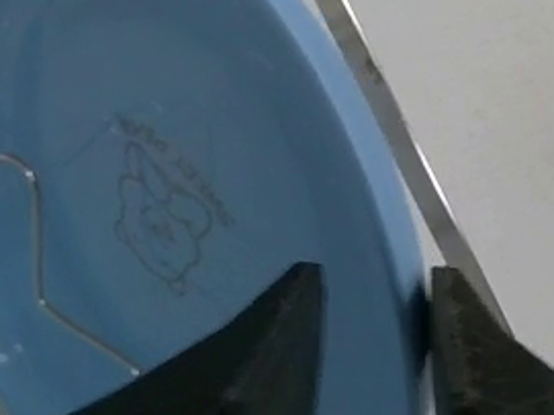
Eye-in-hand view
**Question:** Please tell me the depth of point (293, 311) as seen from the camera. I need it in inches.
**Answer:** 4.7in, roughly.

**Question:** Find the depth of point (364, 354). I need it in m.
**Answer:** It's about 0.154m away.

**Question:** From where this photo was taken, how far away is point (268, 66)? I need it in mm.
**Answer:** Approximately 152mm.

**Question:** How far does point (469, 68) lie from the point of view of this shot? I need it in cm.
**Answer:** Estimated at 44.8cm.

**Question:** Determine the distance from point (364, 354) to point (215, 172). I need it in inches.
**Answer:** It's about 2.1in.

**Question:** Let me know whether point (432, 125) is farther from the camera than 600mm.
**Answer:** no

